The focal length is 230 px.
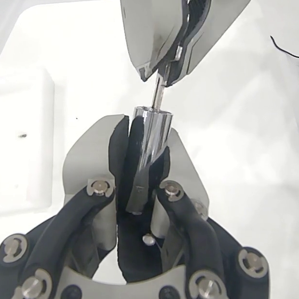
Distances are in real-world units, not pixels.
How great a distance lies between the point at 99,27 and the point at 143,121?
50.8 centimetres

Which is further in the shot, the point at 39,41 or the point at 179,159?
the point at 39,41

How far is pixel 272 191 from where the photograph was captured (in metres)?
0.350

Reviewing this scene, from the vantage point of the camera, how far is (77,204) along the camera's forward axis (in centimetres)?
8.1

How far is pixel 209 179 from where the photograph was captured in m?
0.359

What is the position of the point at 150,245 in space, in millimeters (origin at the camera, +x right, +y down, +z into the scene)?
(0, 46, 114)

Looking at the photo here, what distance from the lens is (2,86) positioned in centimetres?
40.9

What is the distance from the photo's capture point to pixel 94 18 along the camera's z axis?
0.529 metres

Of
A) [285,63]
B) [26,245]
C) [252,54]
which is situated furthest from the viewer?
[285,63]

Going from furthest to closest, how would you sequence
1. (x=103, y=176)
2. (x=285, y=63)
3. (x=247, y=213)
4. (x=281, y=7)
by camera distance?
(x=281, y=7)
(x=285, y=63)
(x=247, y=213)
(x=103, y=176)

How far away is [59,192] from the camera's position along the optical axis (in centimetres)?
35.5

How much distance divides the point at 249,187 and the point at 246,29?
345 mm

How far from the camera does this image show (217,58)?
45.8 cm

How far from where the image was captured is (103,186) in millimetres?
86

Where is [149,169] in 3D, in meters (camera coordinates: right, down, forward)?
(0.000, 0.009, 0.104)

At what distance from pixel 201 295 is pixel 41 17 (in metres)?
0.675

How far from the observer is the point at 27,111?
0.404m

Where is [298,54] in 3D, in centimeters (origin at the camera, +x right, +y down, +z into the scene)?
(84.6, -54.0, 133.6)

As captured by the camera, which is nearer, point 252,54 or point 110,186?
point 110,186

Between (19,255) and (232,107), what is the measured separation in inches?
15.88

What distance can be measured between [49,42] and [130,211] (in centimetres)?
52.9
